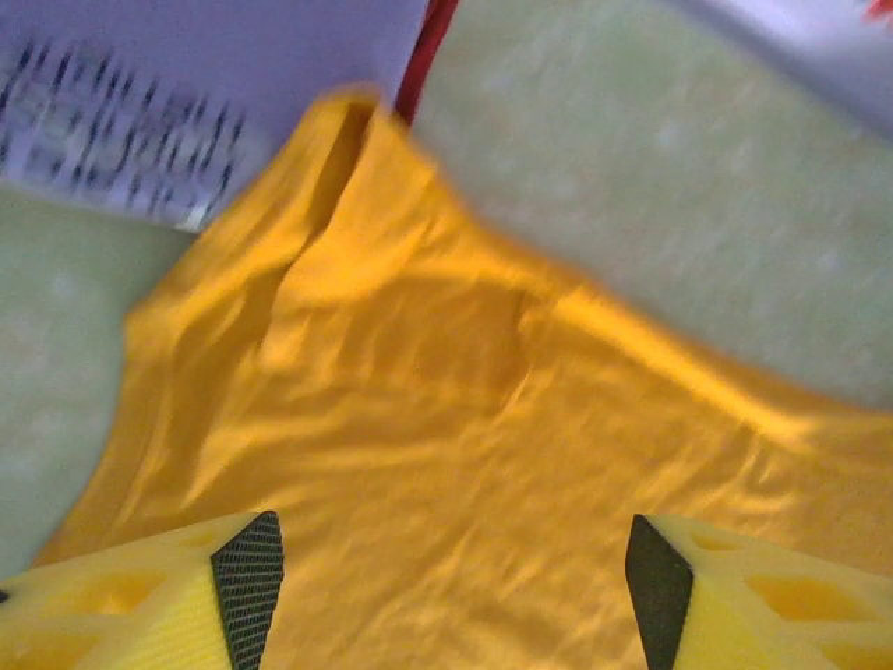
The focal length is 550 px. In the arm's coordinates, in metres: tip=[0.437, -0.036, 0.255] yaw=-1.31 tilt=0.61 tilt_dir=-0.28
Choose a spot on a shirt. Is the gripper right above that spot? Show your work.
Shirt: pixel (419, 419)
Going straight down, the gripper lands at: (318, 386)
Error right in the image ≈ 0.062 m
Error up in the image ≈ -0.022 m
Image right, in the arm's axes = (cos(yaw), sin(yaw)) = (cos(-1.31), sin(-1.31)) = (0.258, -0.966)
Image up, in the arm's axes = (-sin(yaw), cos(yaw)) = (0.966, 0.258)
Move = error right · image right + error up · image up = 0.062 · (0.258, -0.966) + (-0.022) · (0.966, 0.258) = (-0.005, -0.066) m
New position = tip + move = (0.437, -0.036) + (-0.005, -0.066) = (0.432, -0.102) m
Length of the move = √((-0.005)² + (-0.066)²) = 0.066 m
Lined up (within 0.02 m)? 0.066 ≥ 0.02, so no
